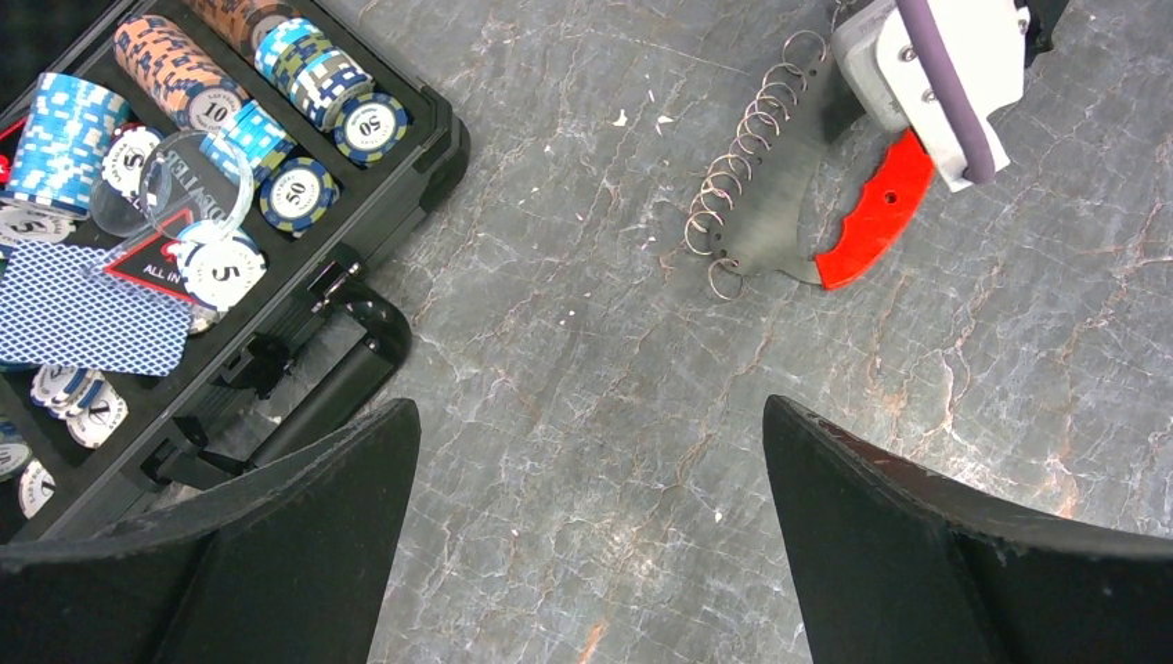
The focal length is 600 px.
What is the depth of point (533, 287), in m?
0.34
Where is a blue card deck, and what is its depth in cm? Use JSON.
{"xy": [90, 311], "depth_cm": 30.3}
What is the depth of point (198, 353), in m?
0.30
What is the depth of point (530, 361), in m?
0.33
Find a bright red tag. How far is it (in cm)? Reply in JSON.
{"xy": [874, 209], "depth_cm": 31.3}
